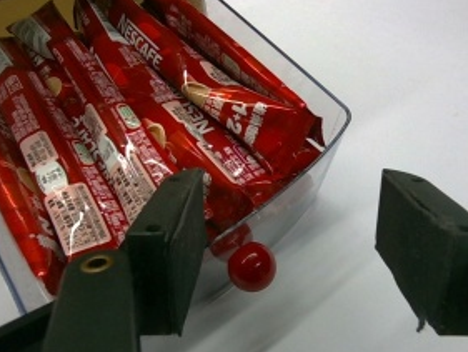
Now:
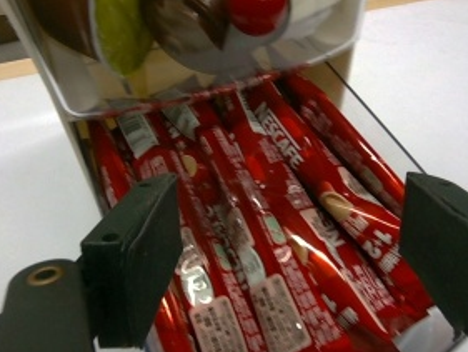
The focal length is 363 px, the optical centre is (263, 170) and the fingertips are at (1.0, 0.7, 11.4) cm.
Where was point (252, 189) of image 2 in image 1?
[105, 86]
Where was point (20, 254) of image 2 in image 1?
out of view
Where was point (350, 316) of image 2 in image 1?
[204, 178]
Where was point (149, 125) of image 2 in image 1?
[2, 50]
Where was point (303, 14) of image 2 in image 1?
out of view
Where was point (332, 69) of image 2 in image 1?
out of view
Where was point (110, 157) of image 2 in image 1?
out of view
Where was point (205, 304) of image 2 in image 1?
[58, 190]
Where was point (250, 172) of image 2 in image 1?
[108, 75]
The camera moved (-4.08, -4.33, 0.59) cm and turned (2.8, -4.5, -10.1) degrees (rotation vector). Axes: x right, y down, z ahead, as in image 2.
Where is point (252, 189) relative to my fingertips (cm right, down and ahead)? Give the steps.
Same point in image 1: (105, 86)
Lens distortion: small
Corrected for the turn = (105, 86) rotated by (-2.8, 4.5, 10.1) degrees = (154, 84)
Disparity in y = 84 - 189 = -105 px
Pixels from centre = 84 - 170 = -86 px
Depth = (focal length * move down - pixels from centre * move ahead) / disparity = (363 * (-4.33) - (-86) * 0.59) / (-105) = (-1571.79 - (-50.74)) / (-105) = -1521.05 / (-105) = 14.5 cm
Right of the camera = (x - centre x) * depth / focal length = (252 - 263) * 14.5 / 363 = -0.4 cm
Down from the camera = (y - centre y) * depth / focal length = (189 - 170) * 14.5 / 363 = 0.8 cm
From the fingertips = (right, down, depth) - fingertips = (-0.4, 0.8, 14.5) - (1.0, 0.7, 11.4) = (-1.4, 0.1, 3.1) cm
Between the fingers? no
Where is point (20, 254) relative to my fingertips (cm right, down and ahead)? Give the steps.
Same point in image 1: out of view, so can't triangulate
Depth: about 20.2 cm
Right of the camera: about -13.7 cm
Down from the camera: about 4.7 cm
From the fingertips = (right, down, depth) - fingertips = (-13.7, 4.7, 20.2) - (1.0, 0.7, 11.4) = (-14.7, 4.0, 8.8) cm
Between the fingers? no
